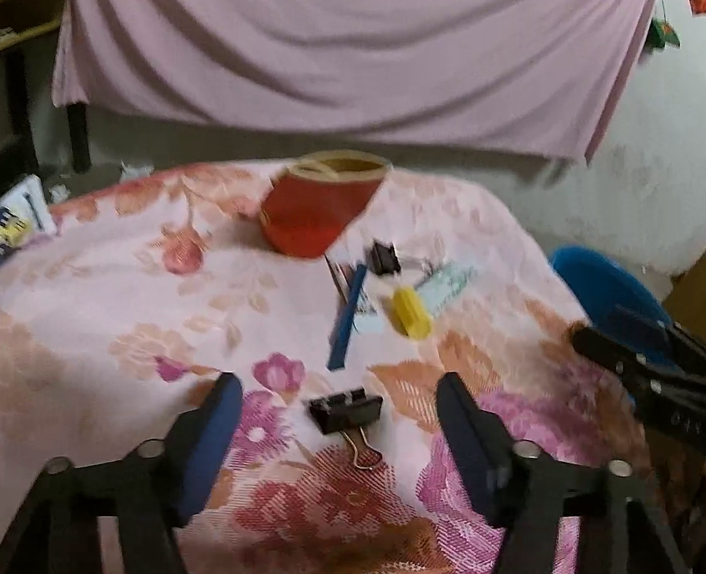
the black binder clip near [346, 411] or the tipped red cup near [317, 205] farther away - the tipped red cup
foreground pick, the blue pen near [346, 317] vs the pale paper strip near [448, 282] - the blue pen
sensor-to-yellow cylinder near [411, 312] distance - 18 cm
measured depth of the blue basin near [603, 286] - 44 cm
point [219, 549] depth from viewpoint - 8 cm
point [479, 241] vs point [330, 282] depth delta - 7 cm
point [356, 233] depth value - 25 cm
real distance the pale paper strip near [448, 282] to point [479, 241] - 7 cm
